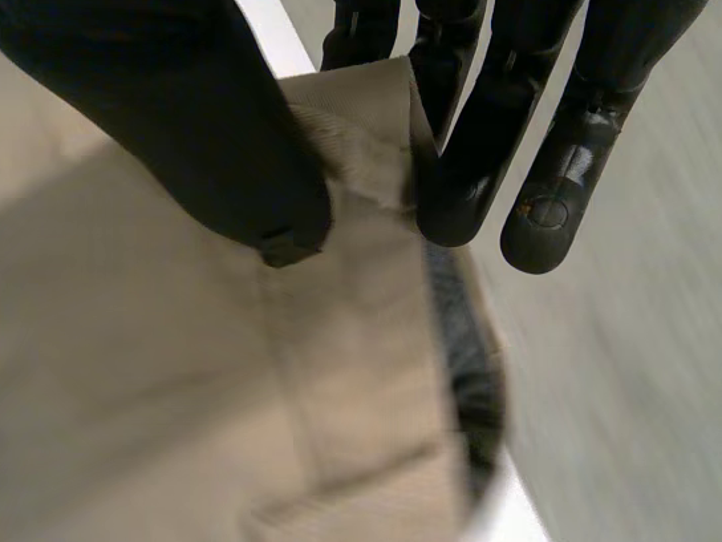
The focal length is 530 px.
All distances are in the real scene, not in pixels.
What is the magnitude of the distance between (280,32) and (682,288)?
583 millimetres

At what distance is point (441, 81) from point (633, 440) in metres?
0.54

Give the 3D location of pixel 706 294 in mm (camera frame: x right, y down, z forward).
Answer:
(345, 23, 510)

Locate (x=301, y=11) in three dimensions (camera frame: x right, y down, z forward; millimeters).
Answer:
(-86, -380, 755)

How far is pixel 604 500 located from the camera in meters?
0.56

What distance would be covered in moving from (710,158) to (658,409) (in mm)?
260

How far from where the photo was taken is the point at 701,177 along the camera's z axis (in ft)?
1.68

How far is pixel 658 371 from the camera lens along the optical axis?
0.53 meters

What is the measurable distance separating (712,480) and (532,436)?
174 millimetres

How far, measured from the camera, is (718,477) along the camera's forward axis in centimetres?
50.5

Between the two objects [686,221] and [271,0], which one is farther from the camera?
[271,0]

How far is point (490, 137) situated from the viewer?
0.406 ft

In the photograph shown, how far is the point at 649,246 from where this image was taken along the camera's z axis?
1.754 ft

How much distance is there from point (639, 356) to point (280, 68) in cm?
52.5

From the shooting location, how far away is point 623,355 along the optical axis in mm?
548

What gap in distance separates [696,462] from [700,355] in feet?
0.35

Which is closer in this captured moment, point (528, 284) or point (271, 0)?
point (528, 284)

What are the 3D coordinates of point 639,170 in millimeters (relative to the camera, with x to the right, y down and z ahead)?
(294, -106, 540)

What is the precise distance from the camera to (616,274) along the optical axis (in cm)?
55.1

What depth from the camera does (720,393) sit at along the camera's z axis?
1.656 feet

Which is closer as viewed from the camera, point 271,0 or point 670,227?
point 670,227
